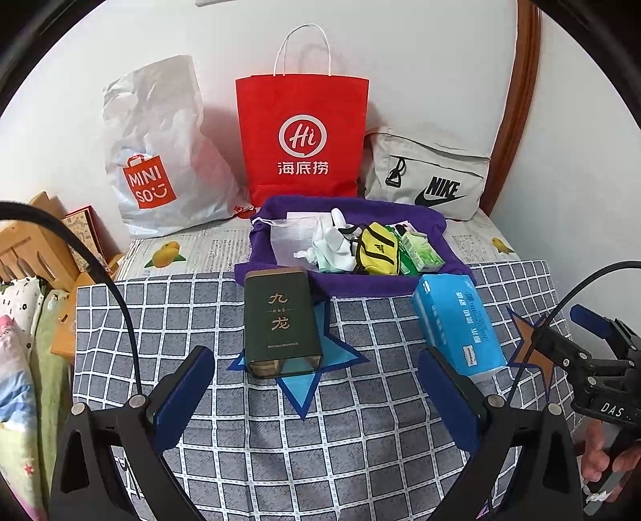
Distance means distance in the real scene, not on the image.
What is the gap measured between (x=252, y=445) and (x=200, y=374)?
0.604ft

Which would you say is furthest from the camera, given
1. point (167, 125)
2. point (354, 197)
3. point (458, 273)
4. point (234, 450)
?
point (354, 197)

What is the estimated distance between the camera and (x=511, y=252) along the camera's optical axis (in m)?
0.472

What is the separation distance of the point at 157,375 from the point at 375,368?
28.6 centimetres

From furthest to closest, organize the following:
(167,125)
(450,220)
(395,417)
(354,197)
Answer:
1. (450,220)
2. (354,197)
3. (167,125)
4. (395,417)

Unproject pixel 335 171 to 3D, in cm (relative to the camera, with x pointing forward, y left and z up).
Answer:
(44.5, -3.7, 20.7)

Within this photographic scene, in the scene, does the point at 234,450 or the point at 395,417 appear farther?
the point at 395,417

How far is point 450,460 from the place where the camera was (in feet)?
0.673

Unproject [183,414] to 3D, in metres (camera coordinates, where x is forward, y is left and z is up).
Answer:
(0.072, 0.050, -0.051)

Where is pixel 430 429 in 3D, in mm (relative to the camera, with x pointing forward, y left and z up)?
(234, -139, -183)

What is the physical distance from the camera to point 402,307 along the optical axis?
13.91 inches

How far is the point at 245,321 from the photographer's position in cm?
26.0

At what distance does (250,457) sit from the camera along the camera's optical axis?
7.96 inches

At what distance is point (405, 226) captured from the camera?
0.473 metres

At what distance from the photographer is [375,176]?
476 mm

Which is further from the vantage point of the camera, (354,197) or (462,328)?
(354,197)

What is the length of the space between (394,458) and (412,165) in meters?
0.504

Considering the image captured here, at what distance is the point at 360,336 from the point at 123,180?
467 millimetres

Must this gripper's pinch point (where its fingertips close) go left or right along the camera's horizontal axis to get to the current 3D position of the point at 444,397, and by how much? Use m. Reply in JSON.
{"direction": "right", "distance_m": 0.052}

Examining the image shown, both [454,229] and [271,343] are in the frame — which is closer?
[271,343]

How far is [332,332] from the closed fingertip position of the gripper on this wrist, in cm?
19.5

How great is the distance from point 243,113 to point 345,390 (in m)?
0.456

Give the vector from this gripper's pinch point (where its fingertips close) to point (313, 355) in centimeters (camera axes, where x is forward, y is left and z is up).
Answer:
(10.9, 0.2, -4.2)

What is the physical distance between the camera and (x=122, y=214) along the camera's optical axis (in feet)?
1.197

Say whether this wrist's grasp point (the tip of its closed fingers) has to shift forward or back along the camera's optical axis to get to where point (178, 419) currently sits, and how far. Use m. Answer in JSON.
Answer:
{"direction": "back", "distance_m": 0.062}

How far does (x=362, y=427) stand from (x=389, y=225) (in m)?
0.368

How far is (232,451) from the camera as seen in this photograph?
20.7 cm
